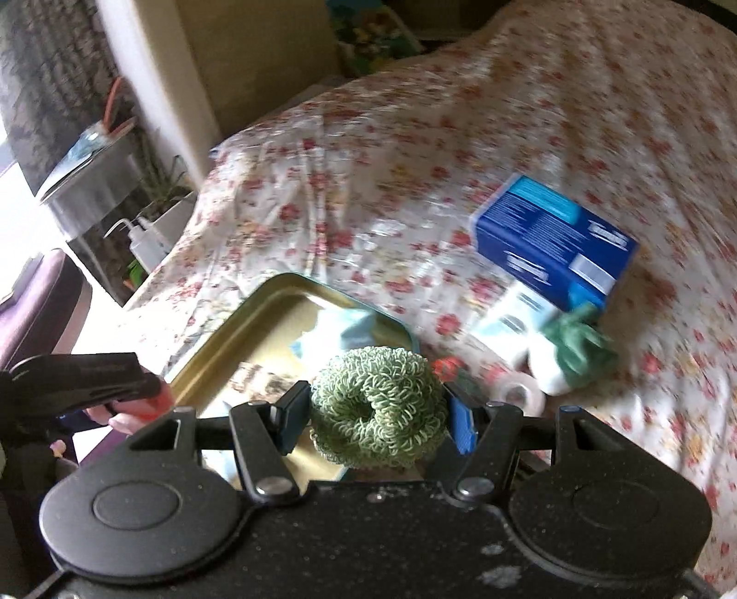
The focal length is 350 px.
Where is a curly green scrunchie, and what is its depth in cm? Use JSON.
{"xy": [380, 410], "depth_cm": 11.1}
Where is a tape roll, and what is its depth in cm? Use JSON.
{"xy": [518, 390], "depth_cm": 27.6}
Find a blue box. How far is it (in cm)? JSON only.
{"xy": [548, 242], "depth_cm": 28.9}
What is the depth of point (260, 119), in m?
0.557
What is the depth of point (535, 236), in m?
0.296
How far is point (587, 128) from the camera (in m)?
0.465
